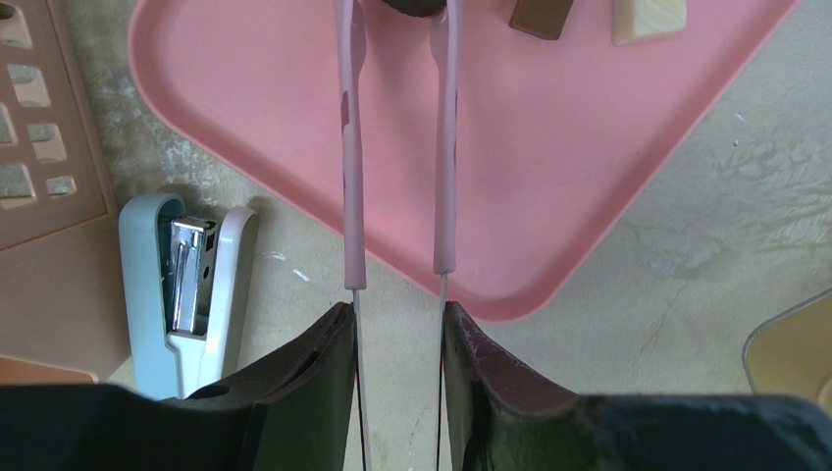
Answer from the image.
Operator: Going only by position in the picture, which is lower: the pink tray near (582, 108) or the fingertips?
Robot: The fingertips
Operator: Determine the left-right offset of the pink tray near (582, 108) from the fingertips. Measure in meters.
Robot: Right: 0.083 m
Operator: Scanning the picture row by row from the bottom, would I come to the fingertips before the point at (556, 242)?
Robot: Yes
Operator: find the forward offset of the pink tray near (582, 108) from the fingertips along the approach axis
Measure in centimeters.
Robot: 9.7 cm
